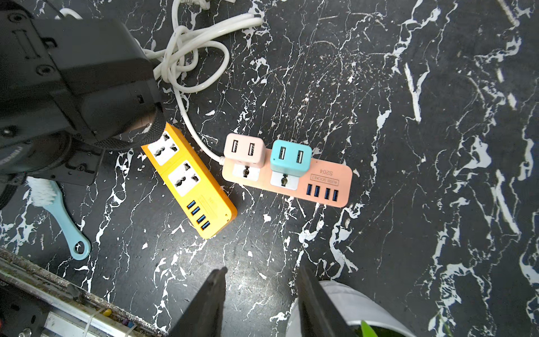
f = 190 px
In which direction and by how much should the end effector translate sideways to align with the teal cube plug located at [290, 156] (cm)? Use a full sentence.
The side offset from the fingertips to the teal cube plug located at [290, 156] works out to 2.8 cm to the right.
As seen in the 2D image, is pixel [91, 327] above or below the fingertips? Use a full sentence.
In the 2D image, pixel [91, 327] is below the fingertips.
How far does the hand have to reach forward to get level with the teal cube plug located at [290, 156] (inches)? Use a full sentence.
Looking down the gripper's axis, the fingertips are behind the teal cube plug located at [290, 156] by 4.5 in.
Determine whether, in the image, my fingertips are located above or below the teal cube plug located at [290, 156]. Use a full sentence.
The fingertips appear below the teal cube plug located at [290, 156] in the image.
